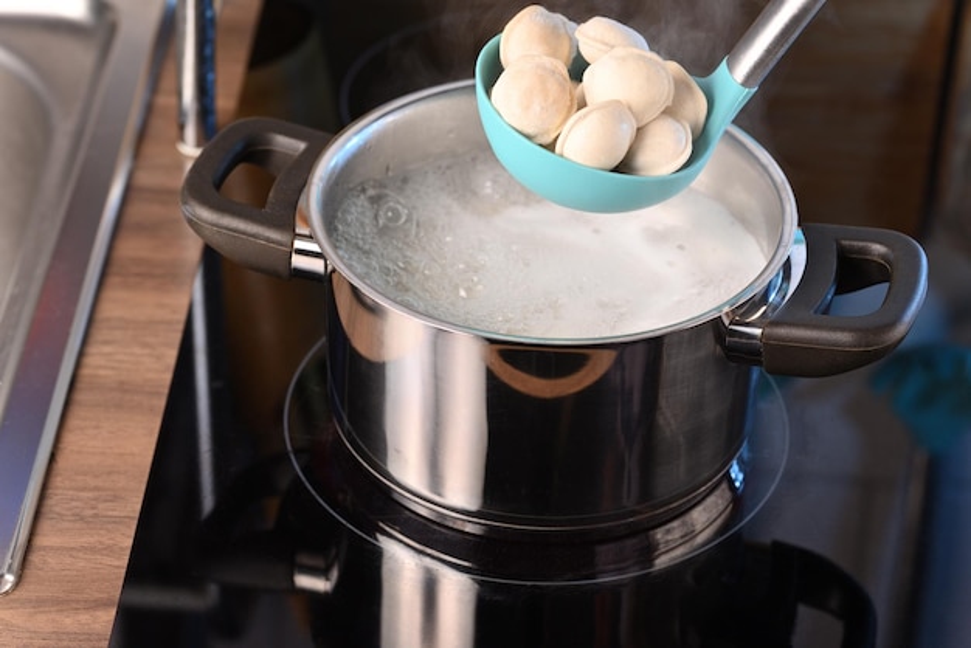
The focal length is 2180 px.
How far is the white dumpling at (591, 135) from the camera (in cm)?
84.2
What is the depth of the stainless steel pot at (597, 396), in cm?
85.2
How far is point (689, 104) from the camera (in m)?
0.869
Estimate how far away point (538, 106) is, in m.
0.848
